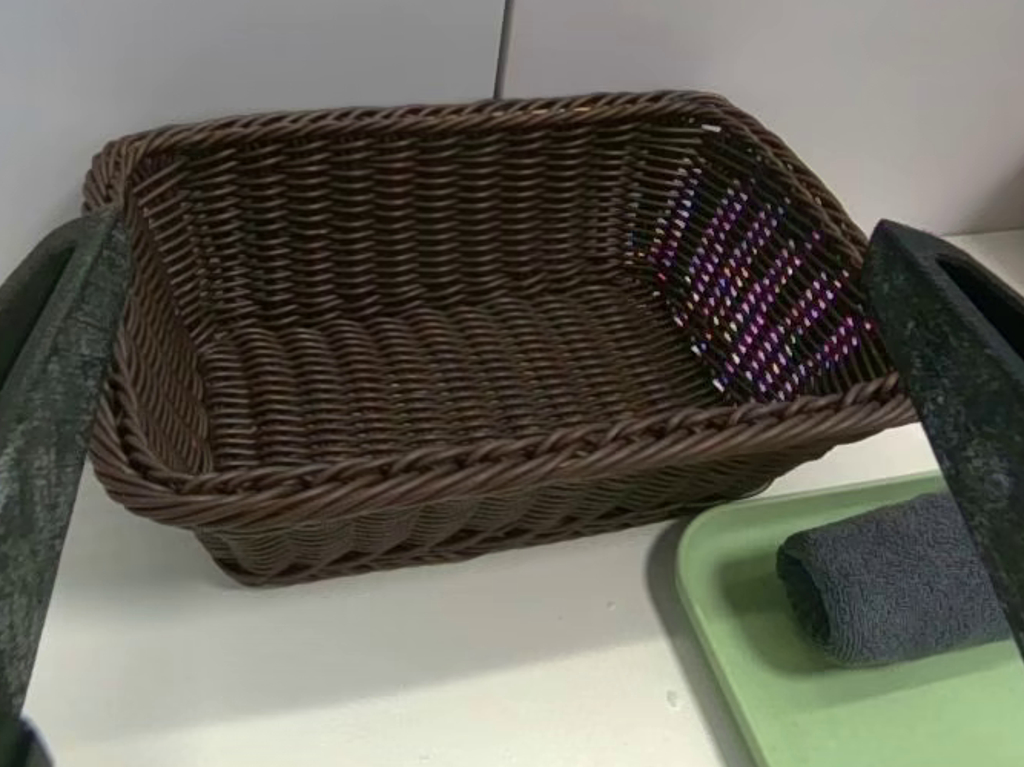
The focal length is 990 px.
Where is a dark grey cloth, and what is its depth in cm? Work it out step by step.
Pixel: (892, 599)
Endpoints: (865, 513), (910, 658)
Apparent size = √((910 − 865)² + (658 − 513)²) = 152 px
Physical size ≈ 4.9 cm
Depth = focal length × physical size ÷ apparent size = 990 × 4.9 ÷ 152 = 31.9 cm
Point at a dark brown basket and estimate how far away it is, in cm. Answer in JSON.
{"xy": [498, 333], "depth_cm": 47.0}
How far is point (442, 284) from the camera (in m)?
0.479
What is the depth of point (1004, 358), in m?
0.093
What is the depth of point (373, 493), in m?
0.290
